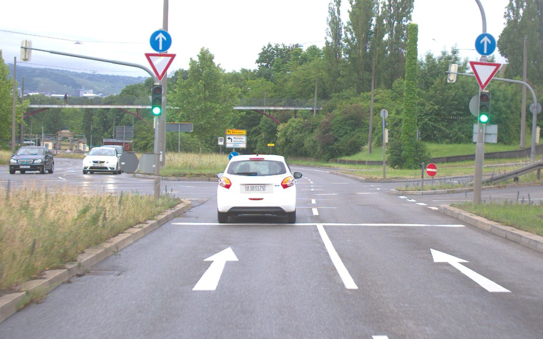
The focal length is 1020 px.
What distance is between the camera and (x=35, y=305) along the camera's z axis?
9.96 meters

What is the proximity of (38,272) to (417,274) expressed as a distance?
15.8 ft

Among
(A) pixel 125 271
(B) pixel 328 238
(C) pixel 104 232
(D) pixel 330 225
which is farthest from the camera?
(D) pixel 330 225

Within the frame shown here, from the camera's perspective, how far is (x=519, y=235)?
58.5 feet

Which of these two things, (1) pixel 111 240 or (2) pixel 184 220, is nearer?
(1) pixel 111 240

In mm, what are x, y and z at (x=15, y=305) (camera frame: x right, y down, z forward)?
(-2362, 1251, 9398)

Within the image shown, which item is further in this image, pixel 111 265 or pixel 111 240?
pixel 111 240

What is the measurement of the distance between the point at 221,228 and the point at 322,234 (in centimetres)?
219

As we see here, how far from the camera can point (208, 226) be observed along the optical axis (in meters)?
20.8

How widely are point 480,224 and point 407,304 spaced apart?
11.8m

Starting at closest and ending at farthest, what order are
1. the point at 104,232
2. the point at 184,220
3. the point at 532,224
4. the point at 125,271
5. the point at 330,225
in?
the point at 125,271 < the point at 104,232 < the point at 532,224 < the point at 330,225 < the point at 184,220

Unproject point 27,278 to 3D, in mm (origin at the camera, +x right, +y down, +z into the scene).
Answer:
(-2485, 1101, 10388)

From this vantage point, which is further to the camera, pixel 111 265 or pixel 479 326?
pixel 111 265

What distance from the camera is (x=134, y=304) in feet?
33.8

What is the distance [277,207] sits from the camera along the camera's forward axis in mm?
20507

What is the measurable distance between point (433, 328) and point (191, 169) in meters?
40.9

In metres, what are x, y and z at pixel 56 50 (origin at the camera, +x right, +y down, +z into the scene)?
(-10.15, -5.60, 48.09)

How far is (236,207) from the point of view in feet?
67.5

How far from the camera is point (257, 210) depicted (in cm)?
2060

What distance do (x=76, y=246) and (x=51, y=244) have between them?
0.54m

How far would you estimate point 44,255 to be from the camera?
37.1 feet

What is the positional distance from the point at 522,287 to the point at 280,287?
282 centimetres

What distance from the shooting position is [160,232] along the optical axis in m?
19.0
